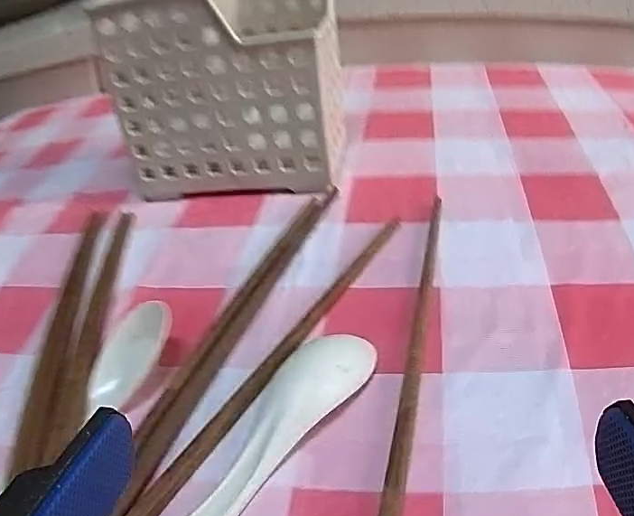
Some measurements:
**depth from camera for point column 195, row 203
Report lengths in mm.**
roughly 379 mm

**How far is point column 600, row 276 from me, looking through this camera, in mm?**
roughly 265 mm

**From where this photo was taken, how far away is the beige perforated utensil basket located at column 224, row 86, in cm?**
roughly 32.9 cm

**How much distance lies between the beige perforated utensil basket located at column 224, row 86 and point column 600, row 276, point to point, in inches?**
roughly 9.6 in

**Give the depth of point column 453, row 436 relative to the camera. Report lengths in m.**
roughly 0.206 m

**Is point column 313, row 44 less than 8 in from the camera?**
no

